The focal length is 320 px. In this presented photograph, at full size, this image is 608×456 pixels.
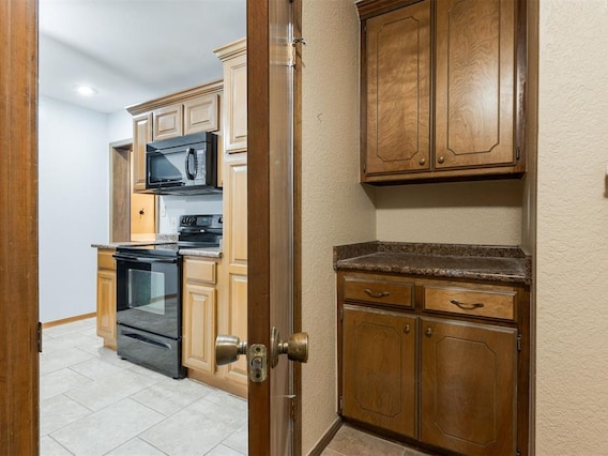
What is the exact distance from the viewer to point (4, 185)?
487 mm

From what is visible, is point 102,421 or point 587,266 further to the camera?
point 102,421

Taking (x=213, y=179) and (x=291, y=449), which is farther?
(x=213, y=179)

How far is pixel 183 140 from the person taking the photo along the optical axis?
2617 mm

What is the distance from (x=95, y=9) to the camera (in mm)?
2091

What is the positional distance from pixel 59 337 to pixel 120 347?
3.73 feet

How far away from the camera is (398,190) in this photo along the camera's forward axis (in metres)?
2.17

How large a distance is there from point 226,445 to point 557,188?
1.92 meters

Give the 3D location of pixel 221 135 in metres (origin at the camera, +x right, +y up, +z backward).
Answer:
(-0.66, 0.74, -2.58)

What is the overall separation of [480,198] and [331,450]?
1626 mm

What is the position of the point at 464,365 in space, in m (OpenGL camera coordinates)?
(0.72, -0.62, -1.39)

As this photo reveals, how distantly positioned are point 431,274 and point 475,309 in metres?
0.23

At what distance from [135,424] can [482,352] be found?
1.92m

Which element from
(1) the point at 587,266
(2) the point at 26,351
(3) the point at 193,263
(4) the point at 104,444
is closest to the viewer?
(2) the point at 26,351

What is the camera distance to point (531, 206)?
1288 millimetres

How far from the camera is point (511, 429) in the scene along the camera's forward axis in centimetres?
130

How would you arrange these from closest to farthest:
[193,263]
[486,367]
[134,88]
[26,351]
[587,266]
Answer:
[26,351]
[587,266]
[486,367]
[193,263]
[134,88]

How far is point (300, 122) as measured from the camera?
1341 millimetres

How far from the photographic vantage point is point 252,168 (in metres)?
0.52

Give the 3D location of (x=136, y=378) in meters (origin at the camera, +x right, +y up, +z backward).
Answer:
(-1.24, -1.12, -2.44)

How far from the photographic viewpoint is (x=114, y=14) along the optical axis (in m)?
2.14

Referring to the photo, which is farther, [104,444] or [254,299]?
[104,444]

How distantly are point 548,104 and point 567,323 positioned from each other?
78 centimetres
